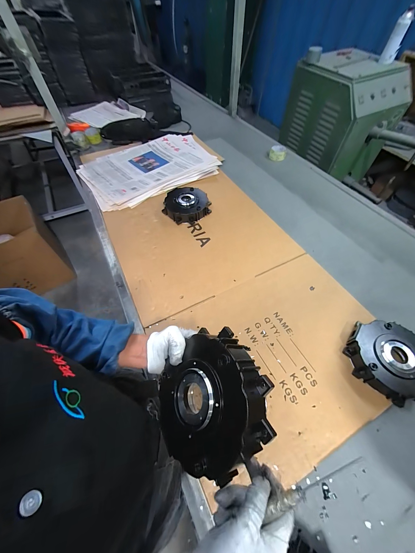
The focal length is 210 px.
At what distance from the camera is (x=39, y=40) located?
108.6 cm

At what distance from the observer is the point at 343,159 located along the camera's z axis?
1.128 metres

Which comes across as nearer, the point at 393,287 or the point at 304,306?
the point at 304,306

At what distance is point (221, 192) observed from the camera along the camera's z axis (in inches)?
35.90

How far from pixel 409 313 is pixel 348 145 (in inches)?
34.86

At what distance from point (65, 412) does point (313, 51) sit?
1.592m

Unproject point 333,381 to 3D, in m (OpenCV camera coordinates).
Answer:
(0.303, 0.252, 0.501)

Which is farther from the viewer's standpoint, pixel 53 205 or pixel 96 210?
pixel 53 205

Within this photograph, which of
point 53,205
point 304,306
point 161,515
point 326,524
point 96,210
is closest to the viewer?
point 161,515

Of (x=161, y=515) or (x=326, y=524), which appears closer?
(x=161, y=515)

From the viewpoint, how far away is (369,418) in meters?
0.458

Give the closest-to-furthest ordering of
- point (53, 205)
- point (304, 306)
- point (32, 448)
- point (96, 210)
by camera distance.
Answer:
1. point (32, 448)
2. point (304, 306)
3. point (96, 210)
4. point (53, 205)

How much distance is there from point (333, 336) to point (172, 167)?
0.986 m

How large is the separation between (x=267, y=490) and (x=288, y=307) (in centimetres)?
44.0

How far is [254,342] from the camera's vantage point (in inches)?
21.88

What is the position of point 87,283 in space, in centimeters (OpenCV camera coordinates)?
(-85.6, 5.2, 149.9)

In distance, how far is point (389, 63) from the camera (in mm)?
996

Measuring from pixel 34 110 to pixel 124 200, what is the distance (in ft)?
3.464

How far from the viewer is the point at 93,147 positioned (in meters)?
1.137

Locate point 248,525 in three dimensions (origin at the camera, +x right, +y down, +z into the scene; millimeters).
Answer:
(42, 251, 211)

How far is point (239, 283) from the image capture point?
0.663 metres

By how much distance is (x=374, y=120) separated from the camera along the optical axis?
3.264ft

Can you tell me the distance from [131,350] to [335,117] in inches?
53.51
